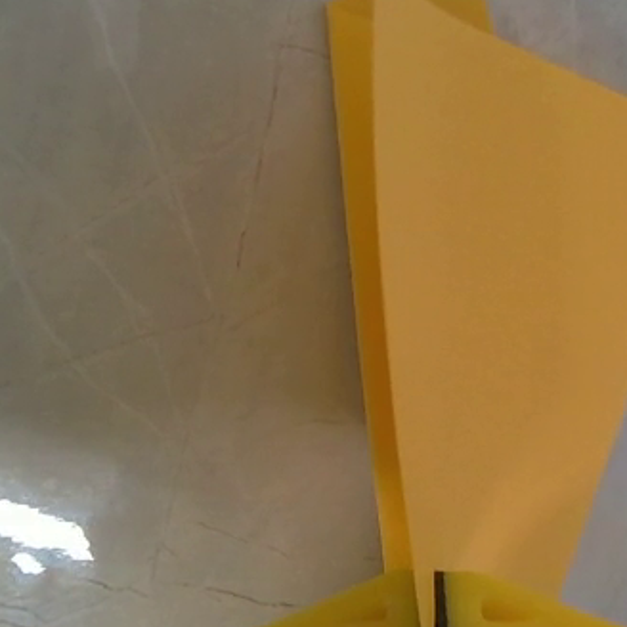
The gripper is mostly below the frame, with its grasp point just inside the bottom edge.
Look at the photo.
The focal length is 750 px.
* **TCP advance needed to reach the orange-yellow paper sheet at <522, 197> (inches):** 1.5
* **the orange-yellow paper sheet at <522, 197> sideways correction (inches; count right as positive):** +0.5
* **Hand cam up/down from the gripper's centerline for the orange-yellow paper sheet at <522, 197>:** up
